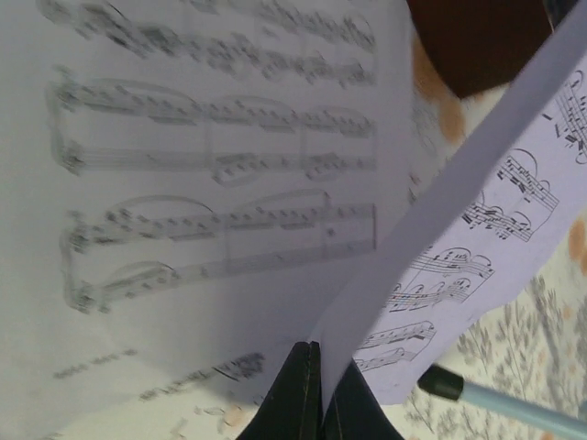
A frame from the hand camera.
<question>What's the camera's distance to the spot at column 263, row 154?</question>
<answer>Around 18.1 cm.</answer>
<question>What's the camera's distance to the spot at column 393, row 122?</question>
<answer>Around 22.7 cm.</answer>
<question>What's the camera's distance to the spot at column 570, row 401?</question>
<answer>Around 42.4 cm.</answer>
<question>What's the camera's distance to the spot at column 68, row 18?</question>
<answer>Around 13.3 cm.</answer>
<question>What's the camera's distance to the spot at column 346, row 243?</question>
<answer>Around 21.4 cm.</answer>
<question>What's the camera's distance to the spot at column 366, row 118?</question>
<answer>Around 21.5 cm.</answer>
